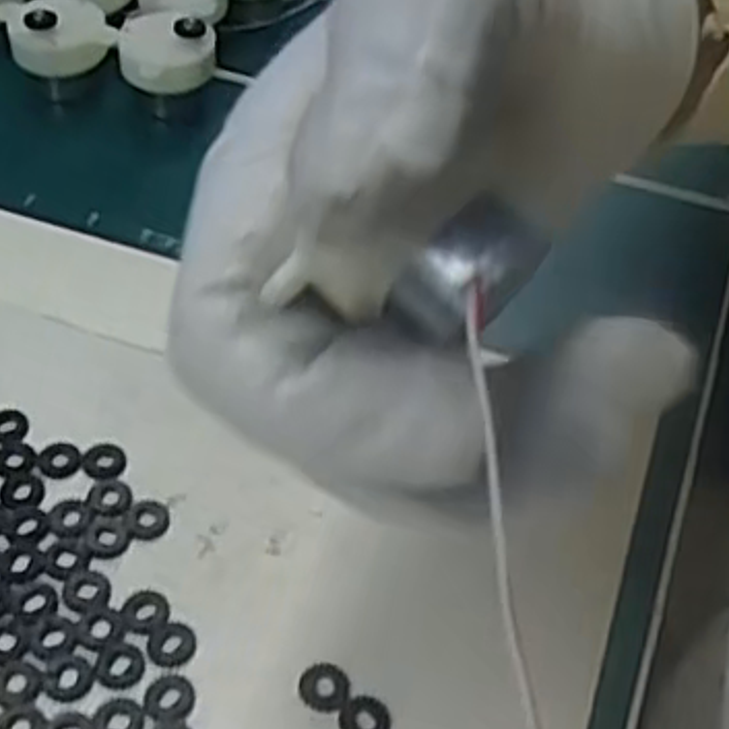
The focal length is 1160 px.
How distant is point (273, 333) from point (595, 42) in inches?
2.71

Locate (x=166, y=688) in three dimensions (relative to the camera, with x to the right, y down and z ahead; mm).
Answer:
(-42, 68, 250)

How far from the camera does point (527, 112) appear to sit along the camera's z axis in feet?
0.575

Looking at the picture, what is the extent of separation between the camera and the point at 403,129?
13.8cm

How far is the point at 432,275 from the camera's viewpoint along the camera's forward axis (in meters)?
0.159

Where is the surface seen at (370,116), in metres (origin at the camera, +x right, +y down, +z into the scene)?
(0.001, -0.030, 0.139)

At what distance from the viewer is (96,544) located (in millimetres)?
272

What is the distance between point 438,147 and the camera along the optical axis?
0.140 meters

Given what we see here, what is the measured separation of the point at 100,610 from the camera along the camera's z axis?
10.30 inches

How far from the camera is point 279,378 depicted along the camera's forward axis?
161 millimetres

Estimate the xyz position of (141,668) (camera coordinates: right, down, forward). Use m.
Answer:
(-0.048, 0.065, 0.254)

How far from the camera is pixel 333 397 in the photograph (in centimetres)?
15.9

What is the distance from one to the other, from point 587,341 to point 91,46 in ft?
0.821

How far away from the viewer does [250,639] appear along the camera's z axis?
0.845 ft
